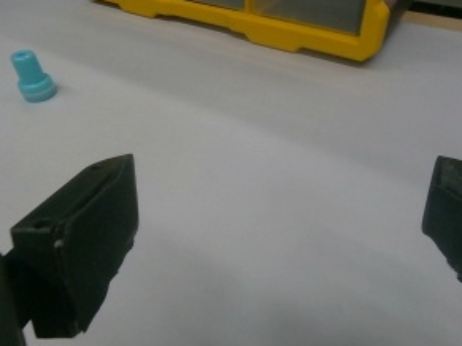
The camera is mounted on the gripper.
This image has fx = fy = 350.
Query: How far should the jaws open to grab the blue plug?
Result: 2.2 cm
